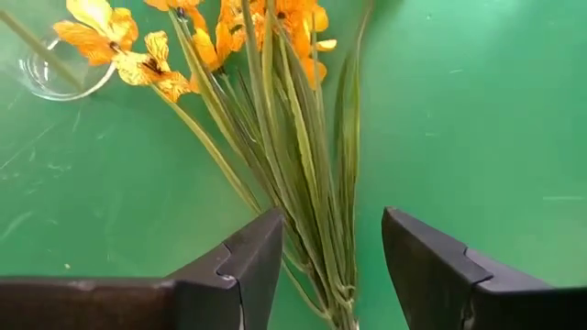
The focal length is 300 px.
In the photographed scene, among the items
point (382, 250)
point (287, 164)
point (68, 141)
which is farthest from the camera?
point (68, 141)

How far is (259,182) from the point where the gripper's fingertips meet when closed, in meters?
0.042

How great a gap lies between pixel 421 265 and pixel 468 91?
12.0 centimetres

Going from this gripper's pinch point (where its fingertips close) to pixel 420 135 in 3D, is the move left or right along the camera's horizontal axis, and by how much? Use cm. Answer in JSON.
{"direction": "right", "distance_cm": 5.2}

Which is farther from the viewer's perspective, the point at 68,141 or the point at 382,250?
the point at 68,141

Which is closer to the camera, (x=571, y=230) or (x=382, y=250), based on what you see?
(x=382, y=250)

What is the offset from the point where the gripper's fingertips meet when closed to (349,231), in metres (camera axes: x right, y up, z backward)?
(0.014, -0.010, -0.026)

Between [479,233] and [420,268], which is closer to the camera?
[420,268]

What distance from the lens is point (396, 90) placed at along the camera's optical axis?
15.3cm

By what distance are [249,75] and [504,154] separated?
13.2cm

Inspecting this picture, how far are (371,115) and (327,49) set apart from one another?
4.2cm

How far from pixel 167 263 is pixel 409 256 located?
118 millimetres

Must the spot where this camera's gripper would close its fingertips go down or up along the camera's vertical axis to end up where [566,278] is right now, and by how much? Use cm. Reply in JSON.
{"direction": "down", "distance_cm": 3.2}

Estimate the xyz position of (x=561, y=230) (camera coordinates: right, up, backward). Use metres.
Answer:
(0.126, -0.030, -0.140)

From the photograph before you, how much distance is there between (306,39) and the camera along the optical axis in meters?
0.140

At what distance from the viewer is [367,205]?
142mm

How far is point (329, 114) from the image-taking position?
14.9 cm

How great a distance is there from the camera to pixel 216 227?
0.144 meters

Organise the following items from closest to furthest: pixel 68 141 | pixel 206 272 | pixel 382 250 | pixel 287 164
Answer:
pixel 206 272 < pixel 382 250 < pixel 287 164 < pixel 68 141

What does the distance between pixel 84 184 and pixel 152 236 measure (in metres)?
0.045

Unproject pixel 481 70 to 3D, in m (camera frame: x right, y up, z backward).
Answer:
(0.097, 0.051, -0.154)

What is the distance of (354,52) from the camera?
157mm

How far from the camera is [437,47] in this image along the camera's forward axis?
6.16 inches

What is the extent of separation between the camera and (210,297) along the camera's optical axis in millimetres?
42

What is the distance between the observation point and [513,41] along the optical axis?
157 millimetres

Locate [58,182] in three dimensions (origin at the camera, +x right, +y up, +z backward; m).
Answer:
(-0.123, -0.008, -0.151)

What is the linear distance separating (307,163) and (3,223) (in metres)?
0.154
